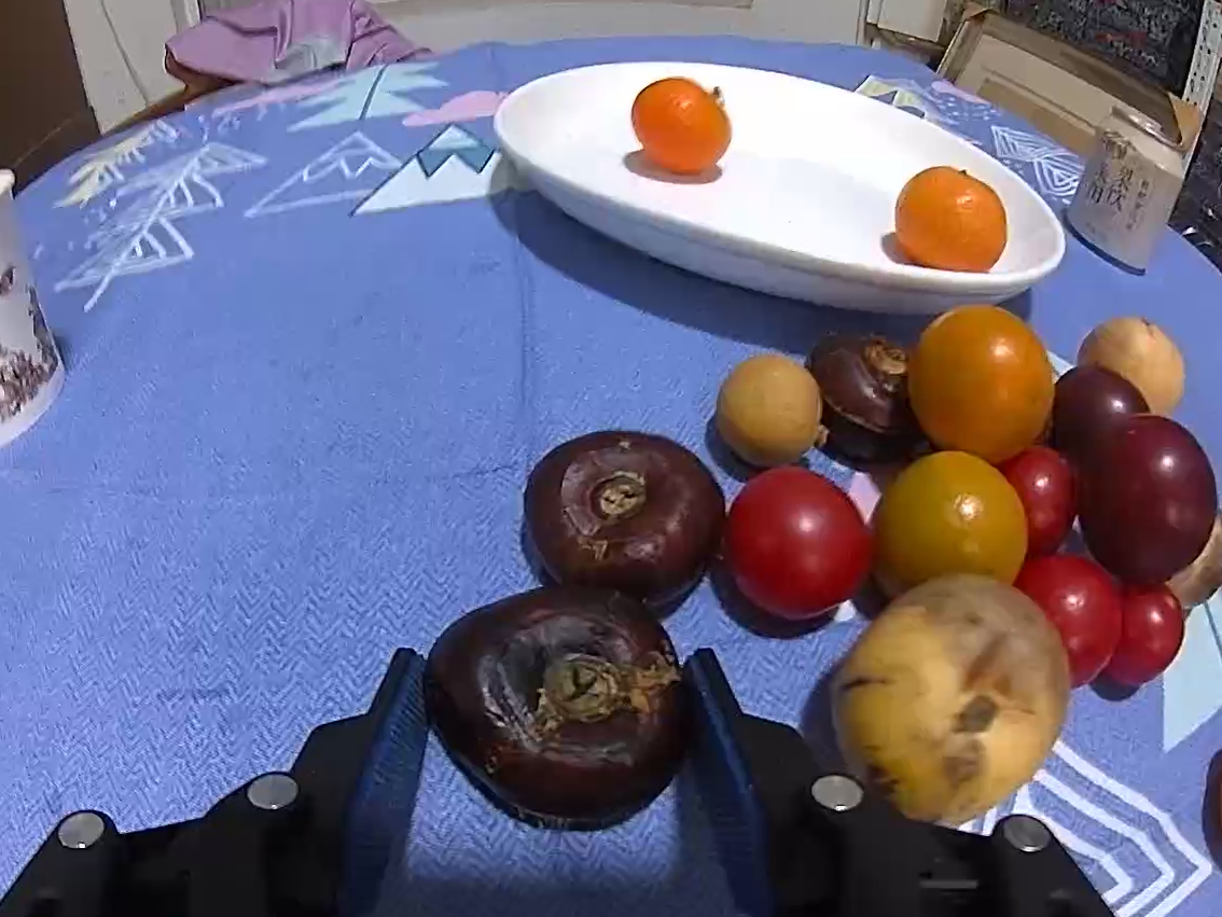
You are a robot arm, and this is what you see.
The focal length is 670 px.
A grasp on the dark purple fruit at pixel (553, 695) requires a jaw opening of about 4.1 centimetres.
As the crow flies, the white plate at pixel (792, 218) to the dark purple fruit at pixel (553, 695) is 23.0 centimetres.
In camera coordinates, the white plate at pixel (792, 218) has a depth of 24.6 centimetres.
